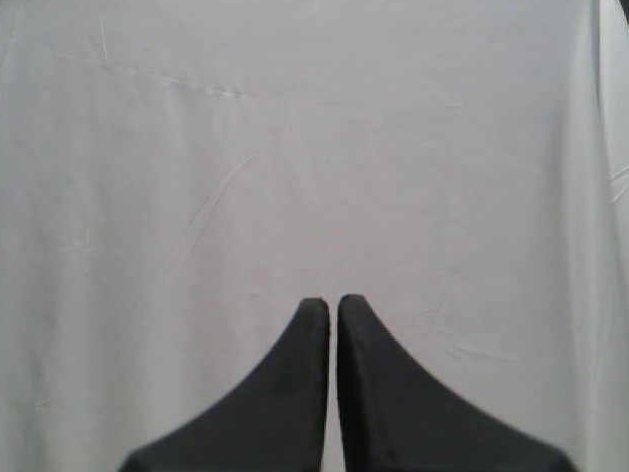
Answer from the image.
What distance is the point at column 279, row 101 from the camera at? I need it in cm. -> 84.6 cm
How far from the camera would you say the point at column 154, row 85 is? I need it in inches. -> 33.6 in
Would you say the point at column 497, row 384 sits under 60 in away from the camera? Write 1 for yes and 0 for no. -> 1
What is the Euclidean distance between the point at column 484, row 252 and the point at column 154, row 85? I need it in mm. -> 623 mm
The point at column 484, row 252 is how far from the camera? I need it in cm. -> 80.2 cm
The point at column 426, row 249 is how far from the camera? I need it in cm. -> 80.4 cm
